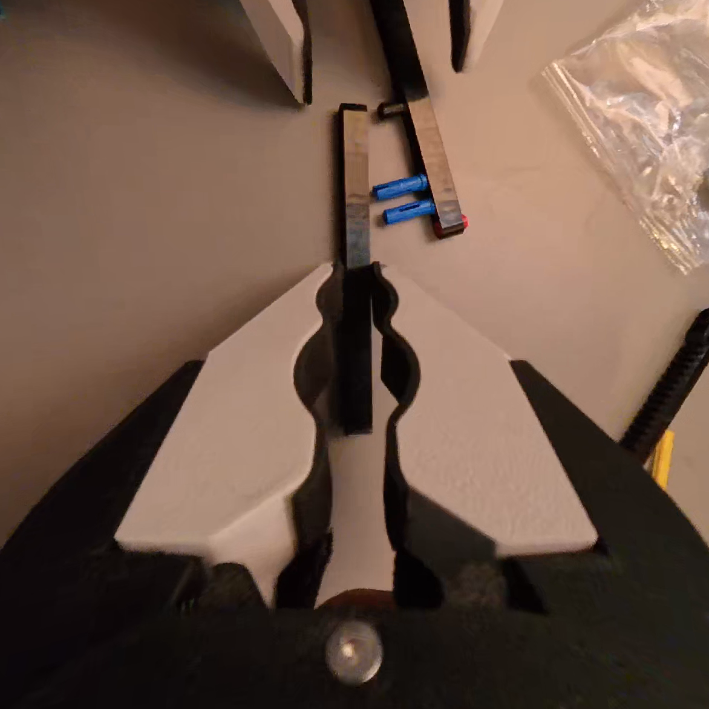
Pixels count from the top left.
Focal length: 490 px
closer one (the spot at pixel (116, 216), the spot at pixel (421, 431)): The spot at pixel (421, 431).
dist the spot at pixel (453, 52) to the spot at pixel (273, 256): 82 mm.
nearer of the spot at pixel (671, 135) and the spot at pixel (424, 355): The spot at pixel (424, 355).
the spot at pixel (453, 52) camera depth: 139 mm.
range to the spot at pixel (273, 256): 150 mm.
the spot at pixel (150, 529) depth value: 67 mm.
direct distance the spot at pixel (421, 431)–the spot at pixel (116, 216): 113 mm.
